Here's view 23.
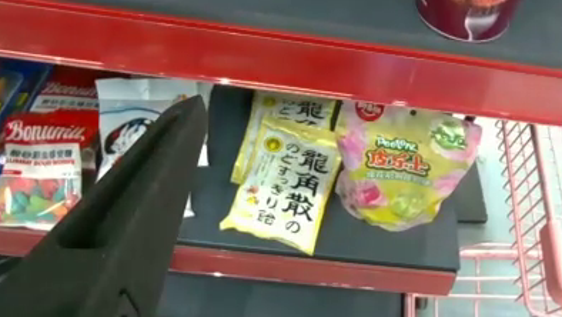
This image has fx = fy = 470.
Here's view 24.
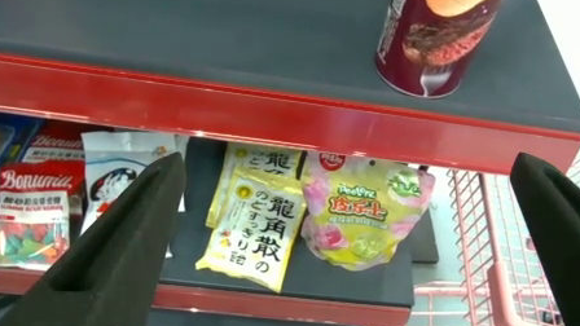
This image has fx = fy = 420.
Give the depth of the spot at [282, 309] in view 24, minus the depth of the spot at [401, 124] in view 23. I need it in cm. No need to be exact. 9
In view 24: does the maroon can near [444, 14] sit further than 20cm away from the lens yes
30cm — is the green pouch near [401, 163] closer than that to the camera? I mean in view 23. no
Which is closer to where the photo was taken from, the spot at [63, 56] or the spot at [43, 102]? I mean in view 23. spot at [63, 56]
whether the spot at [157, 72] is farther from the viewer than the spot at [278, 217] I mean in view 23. no
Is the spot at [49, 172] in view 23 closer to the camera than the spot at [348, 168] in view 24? no
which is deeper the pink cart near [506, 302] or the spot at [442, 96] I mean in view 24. pink cart near [506, 302]
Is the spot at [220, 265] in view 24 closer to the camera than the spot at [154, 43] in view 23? no
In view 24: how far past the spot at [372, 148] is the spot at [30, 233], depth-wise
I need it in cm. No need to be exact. 33
